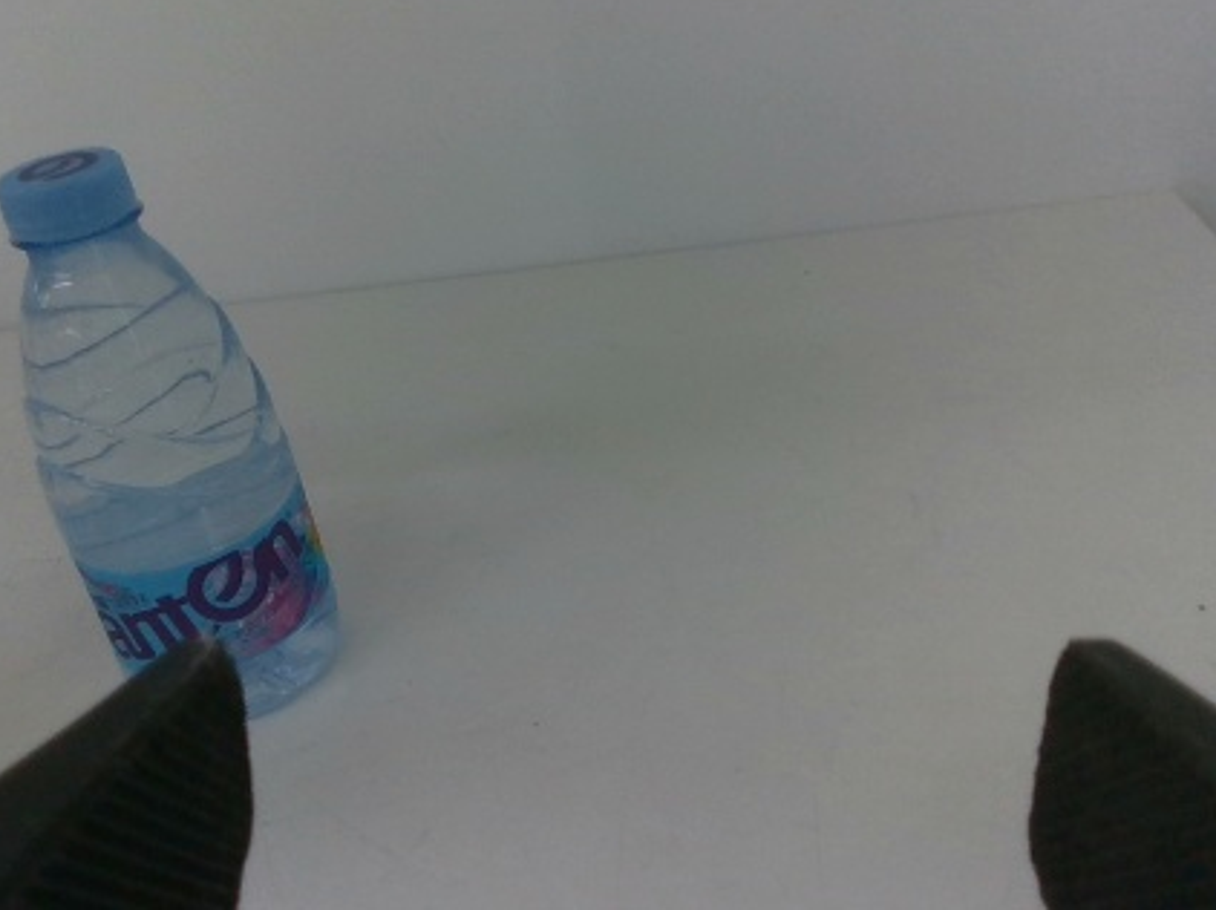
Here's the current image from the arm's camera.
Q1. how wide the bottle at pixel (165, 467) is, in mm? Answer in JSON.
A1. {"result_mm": 63}

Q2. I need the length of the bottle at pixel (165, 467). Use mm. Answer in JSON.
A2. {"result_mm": 165}

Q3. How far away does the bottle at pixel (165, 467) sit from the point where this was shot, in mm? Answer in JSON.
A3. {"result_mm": 341}

